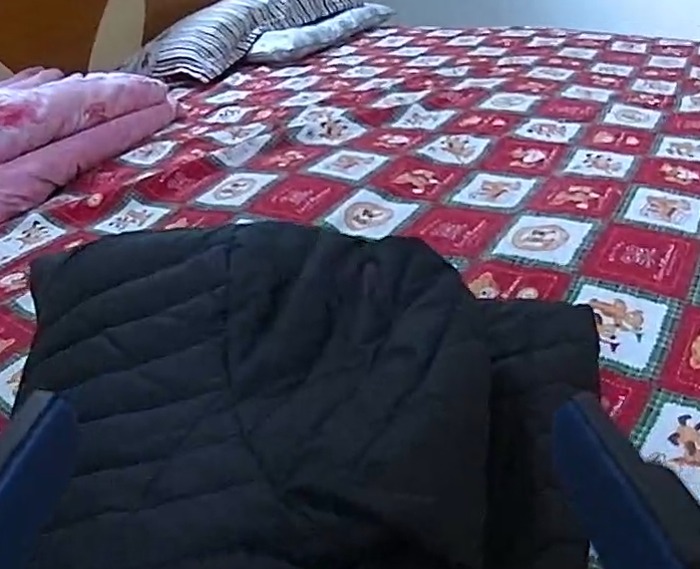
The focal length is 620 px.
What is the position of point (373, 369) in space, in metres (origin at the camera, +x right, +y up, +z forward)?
(0.010, -0.035, 0.250)

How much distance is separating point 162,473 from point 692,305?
39.0 centimetres

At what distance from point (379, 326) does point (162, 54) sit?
1161 mm

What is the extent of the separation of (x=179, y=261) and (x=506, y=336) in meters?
0.178

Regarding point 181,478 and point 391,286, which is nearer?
point 181,478

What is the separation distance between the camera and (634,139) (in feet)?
2.268

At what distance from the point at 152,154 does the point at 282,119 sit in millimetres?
206

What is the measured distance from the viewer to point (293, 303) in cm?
28.6

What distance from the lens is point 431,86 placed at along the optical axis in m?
0.976

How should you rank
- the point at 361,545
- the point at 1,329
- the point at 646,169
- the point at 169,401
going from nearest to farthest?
the point at 361,545 → the point at 169,401 → the point at 1,329 → the point at 646,169

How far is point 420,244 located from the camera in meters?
0.311

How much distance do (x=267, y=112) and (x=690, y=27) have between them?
62.09 inches

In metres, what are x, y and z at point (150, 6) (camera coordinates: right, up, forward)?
(-0.503, 0.700, 1.377)

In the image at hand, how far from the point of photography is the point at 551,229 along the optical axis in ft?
1.764

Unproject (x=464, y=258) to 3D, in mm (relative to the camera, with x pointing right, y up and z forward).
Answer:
(99, 22, 521)

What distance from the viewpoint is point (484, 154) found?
70.6cm

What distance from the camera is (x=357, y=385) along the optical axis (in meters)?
0.243

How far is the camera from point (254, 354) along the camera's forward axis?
0.264m

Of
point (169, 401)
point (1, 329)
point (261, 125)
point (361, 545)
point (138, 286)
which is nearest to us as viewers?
point (361, 545)

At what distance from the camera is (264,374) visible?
255 millimetres

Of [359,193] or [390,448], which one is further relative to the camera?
[359,193]

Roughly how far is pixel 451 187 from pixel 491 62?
56.7 cm

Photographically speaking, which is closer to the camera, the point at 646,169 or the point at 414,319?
the point at 414,319
